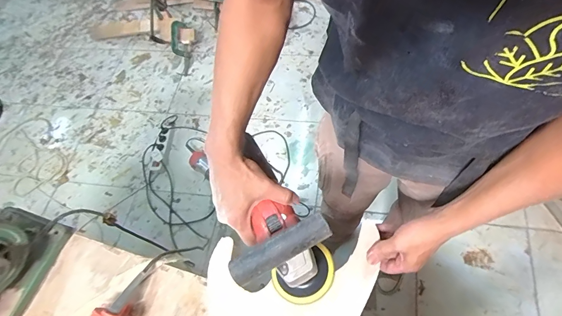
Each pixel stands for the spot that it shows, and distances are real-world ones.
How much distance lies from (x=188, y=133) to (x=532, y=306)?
152.5 cm

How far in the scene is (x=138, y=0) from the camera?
80.90 inches

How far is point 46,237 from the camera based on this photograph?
64.6 centimetres

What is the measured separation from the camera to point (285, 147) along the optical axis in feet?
4.843

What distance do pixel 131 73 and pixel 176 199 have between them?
0.814m

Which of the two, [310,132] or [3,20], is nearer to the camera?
[310,132]

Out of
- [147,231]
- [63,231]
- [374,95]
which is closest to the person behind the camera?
[374,95]

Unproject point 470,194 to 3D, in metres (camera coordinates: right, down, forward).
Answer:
(0.253, 0.049, 0.414)

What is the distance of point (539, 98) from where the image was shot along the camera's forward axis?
8.97 inches

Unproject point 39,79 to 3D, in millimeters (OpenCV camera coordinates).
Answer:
(-1269, -418, 1887)

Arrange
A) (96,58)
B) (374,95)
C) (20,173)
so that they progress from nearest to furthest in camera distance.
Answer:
1. (374,95)
2. (20,173)
3. (96,58)

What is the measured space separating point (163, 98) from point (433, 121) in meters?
1.612

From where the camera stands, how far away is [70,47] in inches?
79.41

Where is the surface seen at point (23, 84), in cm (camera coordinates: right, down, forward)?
(-133.5, -38.4, 187.0)

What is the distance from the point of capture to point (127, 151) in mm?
1611

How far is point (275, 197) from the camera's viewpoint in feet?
1.502

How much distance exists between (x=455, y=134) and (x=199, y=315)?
0.481 metres

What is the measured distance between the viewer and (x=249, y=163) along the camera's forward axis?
1.505 feet

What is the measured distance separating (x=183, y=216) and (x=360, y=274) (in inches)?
41.37

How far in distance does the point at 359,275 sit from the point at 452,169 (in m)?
0.212

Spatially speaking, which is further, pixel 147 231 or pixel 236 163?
pixel 147 231

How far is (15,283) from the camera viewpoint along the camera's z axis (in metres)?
0.613

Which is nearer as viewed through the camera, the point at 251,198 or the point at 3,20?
the point at 251,198
